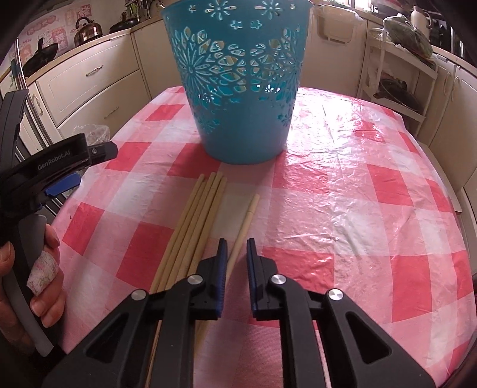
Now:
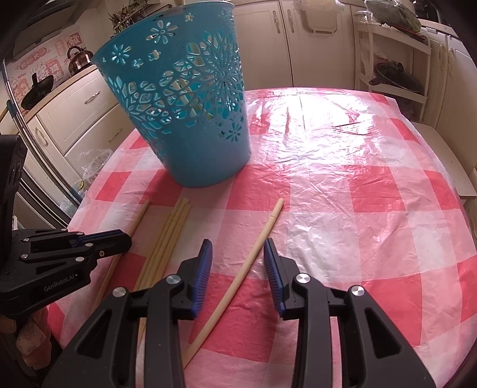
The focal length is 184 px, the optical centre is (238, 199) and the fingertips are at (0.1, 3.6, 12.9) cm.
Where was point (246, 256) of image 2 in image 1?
[299, 231]
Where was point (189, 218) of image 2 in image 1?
[227, 192]
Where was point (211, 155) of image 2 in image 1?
[265, 133]
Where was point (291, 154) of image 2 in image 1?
[323, 147]
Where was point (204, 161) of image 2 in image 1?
[256, 138]
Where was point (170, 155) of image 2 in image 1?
[223, 126]
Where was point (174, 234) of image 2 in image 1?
[212, 207]
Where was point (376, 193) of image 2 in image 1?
[392, 190]
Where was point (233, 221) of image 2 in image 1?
[282, 199]
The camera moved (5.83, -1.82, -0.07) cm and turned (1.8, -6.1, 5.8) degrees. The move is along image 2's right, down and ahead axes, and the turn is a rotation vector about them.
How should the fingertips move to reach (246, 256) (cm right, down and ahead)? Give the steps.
Same point in image 1: (299, 231)
Lens distortion: small
Without the rotation = (299, 231) rotated by (-1.8, 6.1, -5.8) degrees = (325, 231)
Parallax in x = 325 − 246 = 79 px
Pixels from centre = 325 − 238 = 87 px
Depth = (focal length × move right − pixels from centre × move ahead) ÷ parallax = (184 × 5.83 − 87 × (-0.07)) ÷ 79 = (1072.72 − (-6.09)) ÷ 79 = 1078.81 ÷ 79 = 13.7 cm
Right of the camera ≈ 0.6 cm
Down from the camera ≈ 4.4 cm
Offset = (right, down, depth) − fingertips = (0.6, 4.4, 13.7) − (0.1, 3.6, 12.9) = (0.5, 0.8, 0.8) cm
Would closing now pinch that exact spot? maybe
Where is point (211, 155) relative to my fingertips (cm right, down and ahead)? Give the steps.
Same point in image 1: (265, 133)
Lens distortion: small
Without the rotation = (265, 133) rotated by (-1.8, 6.1, -5.8) degrees = (278, 135)
Parallax in x = 278 − 211 = 67 px
Pixels from centre = 278 − 238 = 40 px
Depth = (focal length × move right − pixels from centre × move ahead) ÷ parallax = (184 × 5.83 − 40 × (-0.07)) ÷ 67 = (1072.72 − (-2.8)) ÷ 67 = 1075.52 ÷ 67 = 16.1 cm
Right of the camera ≈ -2.4 cm
Down from the camera ≈ -4.0 cm
Offset = (right, down, depth) − fingertips = (-2.4, -4.0, 16.1) − (0.1, 3.6, 12.9) = (-2.5, -7.6, 3.2) cm
Would closing now pinch that exact spot? no
